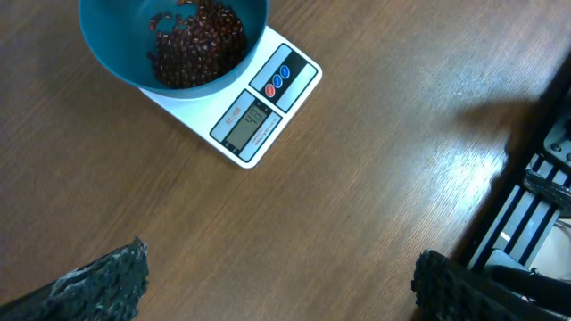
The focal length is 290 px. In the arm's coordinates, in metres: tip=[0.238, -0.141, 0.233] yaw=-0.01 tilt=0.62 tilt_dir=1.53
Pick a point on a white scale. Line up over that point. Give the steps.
White scale: at (241, 117)
Going straight down, the gripper lands at: (280, 225)
Gap right in the picture ≈ -0.046 m
Gap up in the picture ≈ 0.121 m
Picture right, in the arm's axes = (cos(yaw), sin(yaw)) = (cos(-0.01), sin(-0.01)) = (1.000, -0.010)
Picture up, in the arm's axes = (-sin(yaw), cos(yaw)) = (0.010, 1.000)
Move = gap right · picture right + gap up · picture up = -0.046 · (1.000, -0.010) + 0.121 · (0.010, 1.000) = (-0.045, 0.121) m
Target = tip + move = (0.238, -0.141) + (-0.045, 0.121) = (0.193, -0.020) m
Length of the move = √((-0.045)² + 0.121²) = 0.129 m
Lined up already (within 0.02 m)? 0.129 ≥ 0.02, so no
